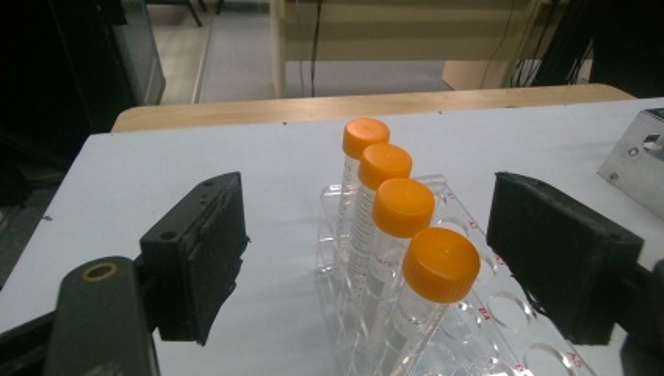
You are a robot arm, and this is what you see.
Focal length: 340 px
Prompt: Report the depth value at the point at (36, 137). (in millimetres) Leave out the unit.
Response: 1110

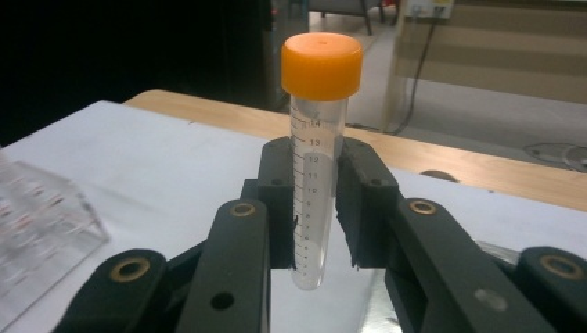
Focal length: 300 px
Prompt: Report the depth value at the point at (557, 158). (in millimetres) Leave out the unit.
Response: 1420

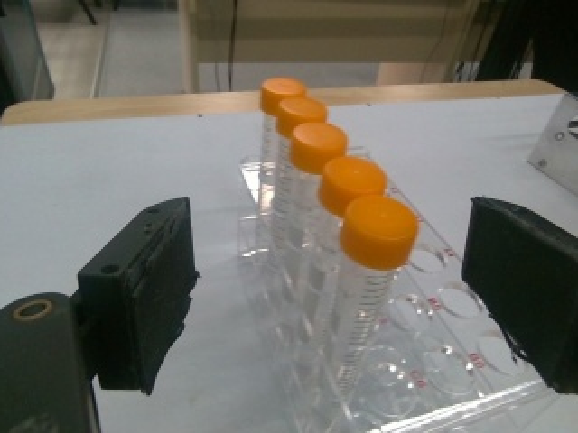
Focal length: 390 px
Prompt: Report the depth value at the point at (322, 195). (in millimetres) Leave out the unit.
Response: 125

